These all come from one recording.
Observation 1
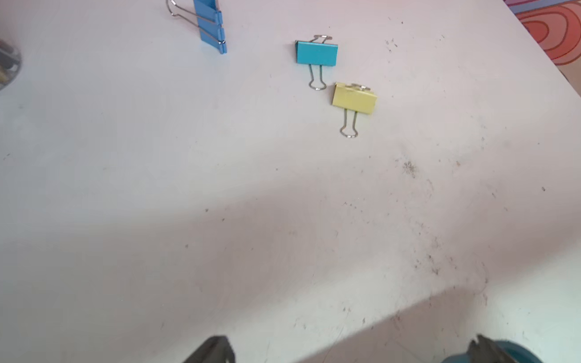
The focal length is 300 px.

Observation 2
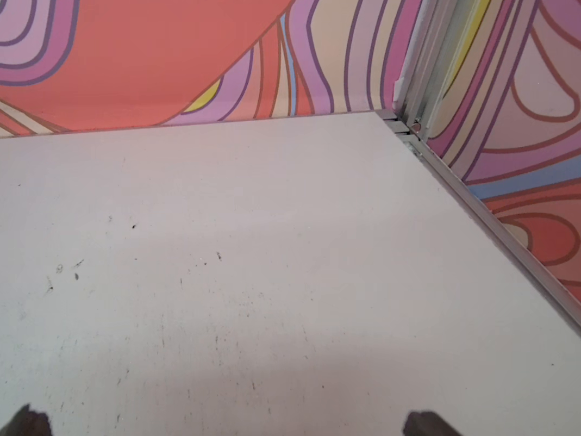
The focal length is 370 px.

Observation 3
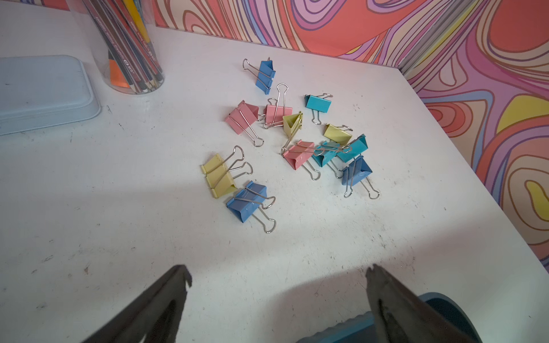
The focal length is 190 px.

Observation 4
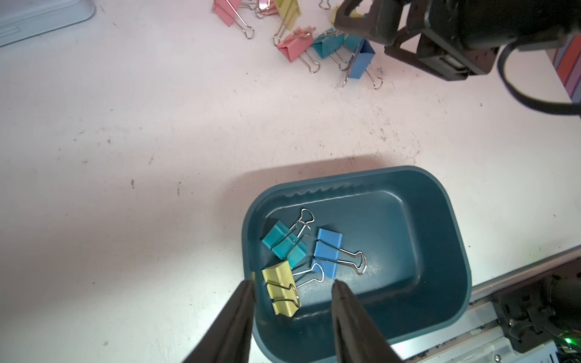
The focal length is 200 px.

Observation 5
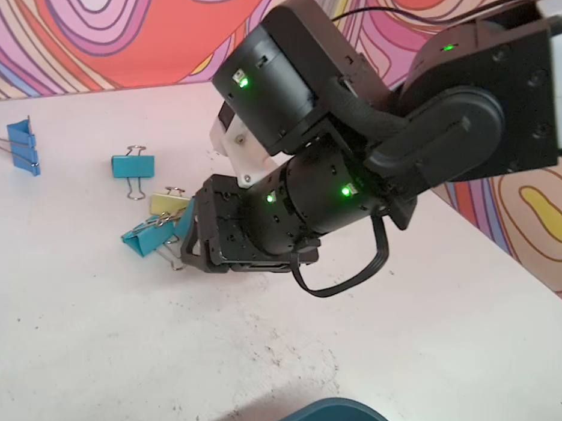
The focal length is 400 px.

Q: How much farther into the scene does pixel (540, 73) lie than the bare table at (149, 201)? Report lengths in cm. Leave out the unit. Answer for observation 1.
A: 14.4
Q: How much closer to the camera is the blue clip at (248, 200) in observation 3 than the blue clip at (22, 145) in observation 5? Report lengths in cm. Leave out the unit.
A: 16.3
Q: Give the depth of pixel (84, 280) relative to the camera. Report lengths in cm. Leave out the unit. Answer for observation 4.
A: 23.0
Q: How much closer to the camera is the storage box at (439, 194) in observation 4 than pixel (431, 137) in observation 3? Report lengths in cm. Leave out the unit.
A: 28.3
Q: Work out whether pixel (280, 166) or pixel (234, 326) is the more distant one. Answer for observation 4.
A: pixel (280, 166)
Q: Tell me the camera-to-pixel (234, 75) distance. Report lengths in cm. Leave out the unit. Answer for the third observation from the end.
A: 39.4
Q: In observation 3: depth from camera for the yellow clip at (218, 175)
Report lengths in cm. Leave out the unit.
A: 26.7
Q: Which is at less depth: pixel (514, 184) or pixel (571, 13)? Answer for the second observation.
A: pixel (571, 13)
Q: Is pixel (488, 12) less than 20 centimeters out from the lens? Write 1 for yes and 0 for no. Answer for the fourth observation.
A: 1
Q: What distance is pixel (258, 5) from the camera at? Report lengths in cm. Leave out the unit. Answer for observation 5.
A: 76.4
